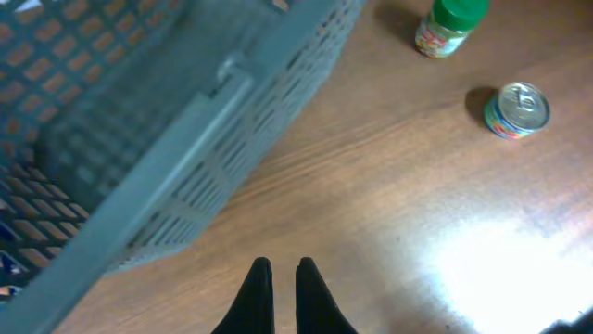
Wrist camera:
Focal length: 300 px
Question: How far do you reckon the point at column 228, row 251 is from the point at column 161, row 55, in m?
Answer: 0.280

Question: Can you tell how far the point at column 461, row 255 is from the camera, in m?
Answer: 0.384

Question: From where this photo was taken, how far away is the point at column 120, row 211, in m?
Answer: 0.106

